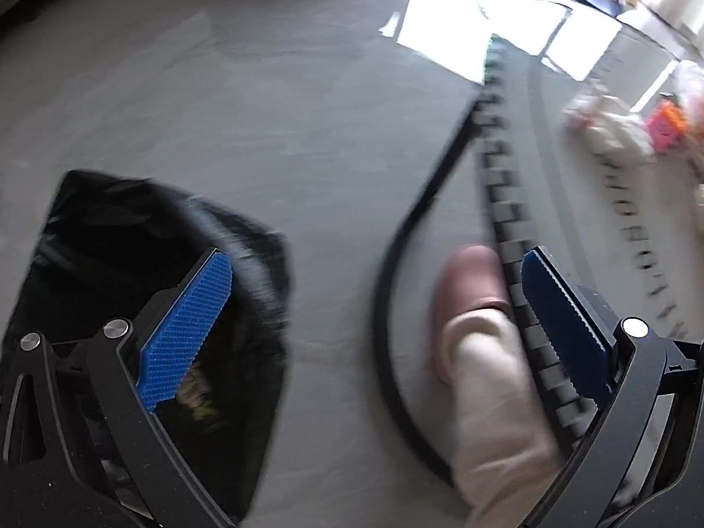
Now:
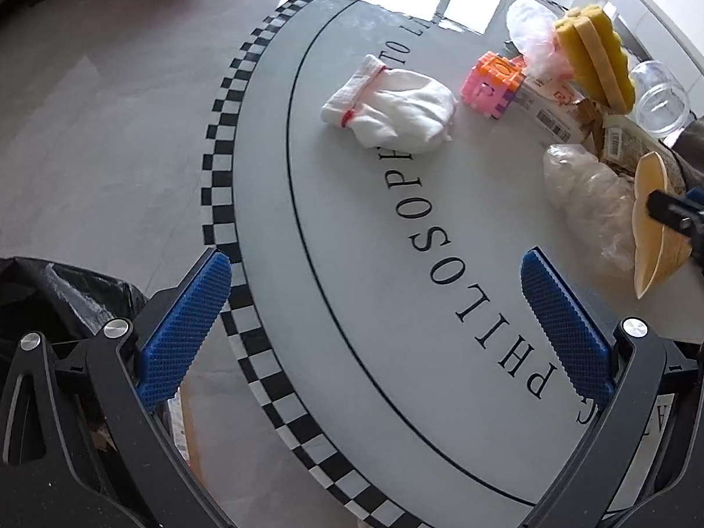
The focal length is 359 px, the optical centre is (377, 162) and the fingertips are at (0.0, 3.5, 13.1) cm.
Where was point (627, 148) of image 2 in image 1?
out of view
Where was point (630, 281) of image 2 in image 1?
out of view
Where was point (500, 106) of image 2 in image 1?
[671, 146]
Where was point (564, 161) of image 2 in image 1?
out of view
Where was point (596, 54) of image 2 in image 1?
out of view
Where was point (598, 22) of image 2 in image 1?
out of view
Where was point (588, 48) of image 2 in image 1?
out of view
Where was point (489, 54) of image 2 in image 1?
[667, 103]
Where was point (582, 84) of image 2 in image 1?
out of view
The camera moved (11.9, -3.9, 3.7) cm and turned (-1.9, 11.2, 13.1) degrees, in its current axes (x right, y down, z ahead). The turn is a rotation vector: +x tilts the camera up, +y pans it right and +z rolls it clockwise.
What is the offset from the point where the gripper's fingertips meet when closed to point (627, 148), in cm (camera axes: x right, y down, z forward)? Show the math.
Same point in image 1: out of view, so can't triangulate
Depth ≈ 24.0 cm
Right of the camera ≈ 20.3 cm
Down from the camera ≈ -1.2 cm
Offset = (right, down, depth) - fingertips = (20.3, -1.2, 24.0) - (0.0, 3.5, 13.1) = (20.3, -4.7, 10.9) cm
Between the fingers? no
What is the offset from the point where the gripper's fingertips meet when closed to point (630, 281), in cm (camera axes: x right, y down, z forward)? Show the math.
Same point in image 1: out of view, so can't triangulate
Depth ≈ 22.2 cm
Right of the camera ≈ 20.2 cm
Down from the camera ≈ 9.5 cm
Offset = (right, down, depth) - fingertips = (20.2, 9.5, 22.2) - (0.0, 3.5, 13.1) = (20.2, 6.0, 9.1) cm
Between the fingers? no
